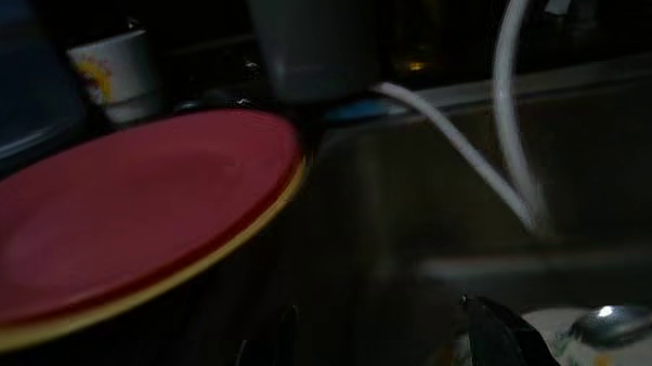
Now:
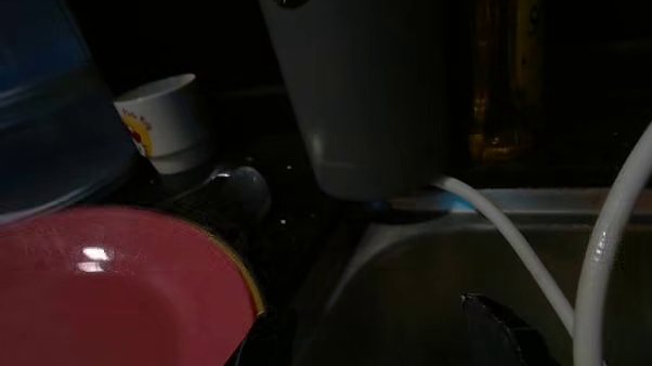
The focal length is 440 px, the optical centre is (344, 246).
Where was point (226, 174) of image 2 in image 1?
[191, 104]
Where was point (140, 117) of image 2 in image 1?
[100, 62]
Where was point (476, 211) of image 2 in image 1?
[408, 108]
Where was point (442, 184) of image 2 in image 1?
[379, 88]
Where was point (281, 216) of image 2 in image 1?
hidden
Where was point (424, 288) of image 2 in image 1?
[376, 172]
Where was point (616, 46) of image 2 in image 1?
out of view
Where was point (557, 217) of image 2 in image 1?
[467, 103]
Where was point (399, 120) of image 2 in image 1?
[348, 31]
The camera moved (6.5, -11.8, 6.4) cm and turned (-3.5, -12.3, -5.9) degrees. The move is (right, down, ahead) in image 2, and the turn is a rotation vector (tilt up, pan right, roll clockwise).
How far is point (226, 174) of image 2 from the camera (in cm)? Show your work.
Match in image 1: (191, 104)
Lens distortion: small
Corrected for the turn = (191, 104) rotated by (3.5, 12.3, 5.9) degrees = (305, 71)
Shift in y = 71 - 174 = -103 px
Pixels from centre = 71 - 246 = -175 px
Depth = (focal length * move down - pixels from centre * move ahead) / shift = (440 * (-11.8) - (-175) * 6.4) / (-103) = (-5192 - (-1120)) / (-103) = -4072 / (-103) = 39.5 cm
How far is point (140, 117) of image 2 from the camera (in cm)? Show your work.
Match in image 1: (100, 62)
Lens distortion: small
Corrected for the turn = (100, 62) rotated by (3.5, 12.3, 5.9) degrees = (227, 28)
Shift in y = 28 - 117 = -89 px
Pixels from centre = 28 - 246 = -218 px
Depth = (focal length * move down - pixels from centre * move ahead) / shift = (440 * (-11.8) - (-218) * 6.4) / (-89) = (-5192 - (-1395.2)) / (-89) = -3796.8 / (-89) = 42.7 cm
